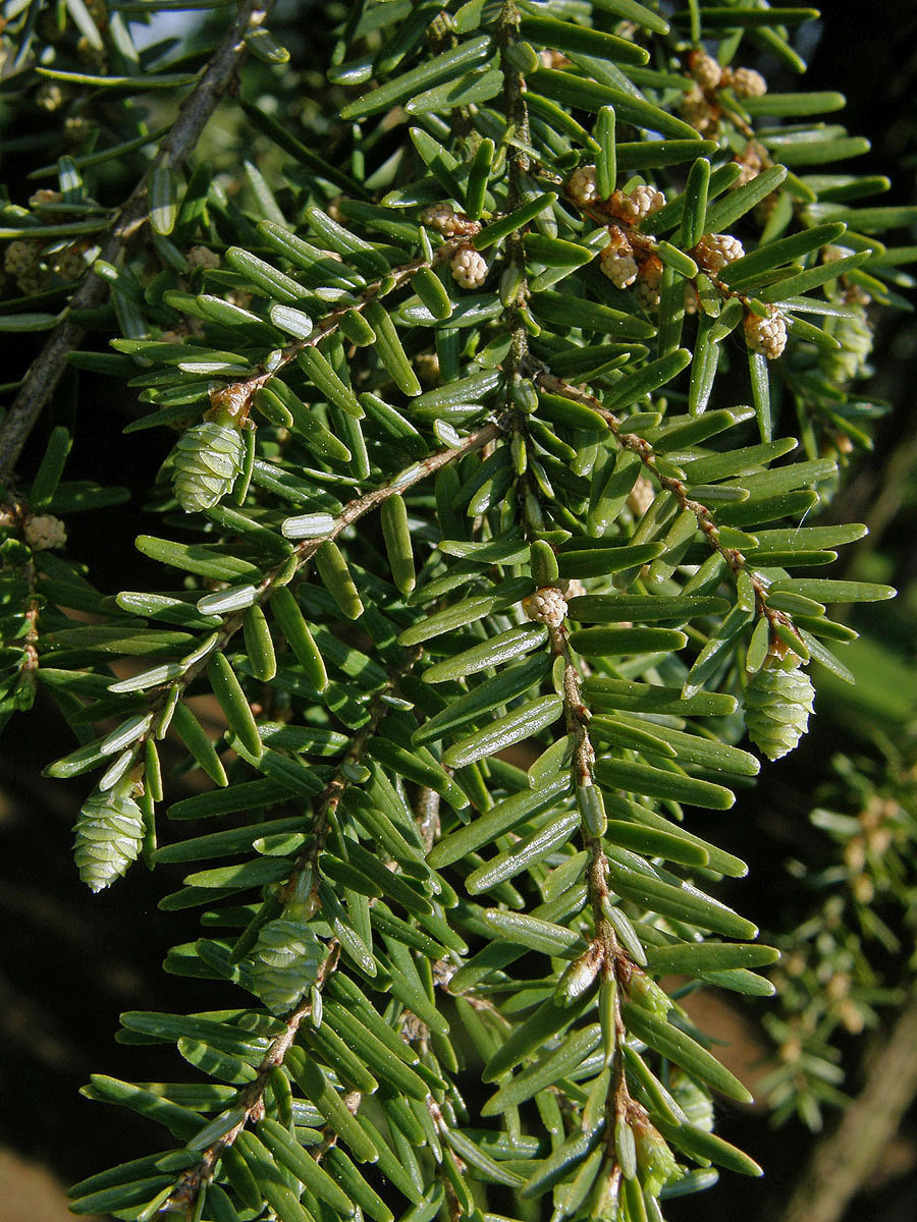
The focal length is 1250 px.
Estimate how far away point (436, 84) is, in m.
0.160
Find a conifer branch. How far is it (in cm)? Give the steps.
Location: (678, 491)
Edge pixels: (545, 372), (793, 630)
Size in pixels = sqrt((793 - 545)**2 + (630 - 372)**2) = 358 px
True size ~ 4.2 cm
Distance = focal length * true size / size in pixels = 1250 * 4.2 / 358 = 14.7 cm
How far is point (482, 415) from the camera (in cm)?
15.1
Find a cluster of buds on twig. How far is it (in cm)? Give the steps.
Location: (622, 240)
Edge pixels: (593, 166), (655, 308)
Size in pixels = sqrt((655 - 593)**2 + (308 - 166)**2) = 155 px
True size ~ 1.9 cm
Distance = focal length * true size / size in pixels = 1250 * 1.9 / 155 = 15.3 cm
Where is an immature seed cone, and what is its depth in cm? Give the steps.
Location: (108, 836)
Edge pixels: (93, 890), (122, 782)
Size in pixels = sqrt((122 - 93)**2 + (890 - 782)**2) = 112 px
True size ~ 1.2 cm
Distance = focal length * true size / size in pixels = 1250 * 1.2 / 112 = 13.4 cm
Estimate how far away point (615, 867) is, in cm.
14.1
